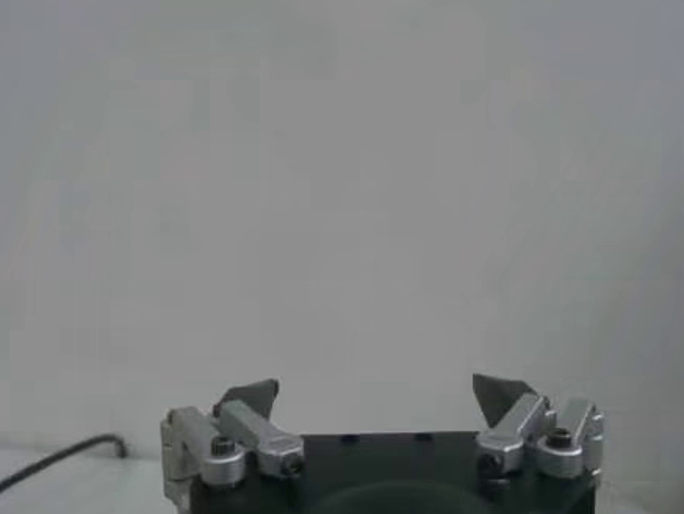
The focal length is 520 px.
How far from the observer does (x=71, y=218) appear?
1.426 feet

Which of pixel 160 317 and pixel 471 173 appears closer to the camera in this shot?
pixel 471 173

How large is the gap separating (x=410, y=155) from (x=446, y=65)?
72 millimetres

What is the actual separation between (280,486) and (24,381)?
430 millimetres

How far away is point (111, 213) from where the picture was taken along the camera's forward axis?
1.417 feet

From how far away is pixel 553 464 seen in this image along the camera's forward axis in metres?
0.144

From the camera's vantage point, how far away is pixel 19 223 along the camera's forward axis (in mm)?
438

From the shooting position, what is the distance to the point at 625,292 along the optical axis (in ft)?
1.373

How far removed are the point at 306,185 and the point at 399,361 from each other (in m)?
0.168

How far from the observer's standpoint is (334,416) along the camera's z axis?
1.502ft

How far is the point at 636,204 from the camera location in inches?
15.94

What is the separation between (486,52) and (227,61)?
0.643 feet

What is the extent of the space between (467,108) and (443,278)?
135mm

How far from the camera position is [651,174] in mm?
400

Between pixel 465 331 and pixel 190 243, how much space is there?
24.2cm

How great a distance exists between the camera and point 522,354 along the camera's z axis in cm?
43.4

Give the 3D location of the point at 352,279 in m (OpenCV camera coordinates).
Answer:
(0.010, 0.019, 0.430)

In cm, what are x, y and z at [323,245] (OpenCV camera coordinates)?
(-1.5, -0.9, 42.6)

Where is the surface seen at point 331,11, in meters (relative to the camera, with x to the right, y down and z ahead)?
(-0.008, -0.182, 0.390)

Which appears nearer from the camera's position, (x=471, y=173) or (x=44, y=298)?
(x=471, y=173)

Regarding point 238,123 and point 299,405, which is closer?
point 238,123
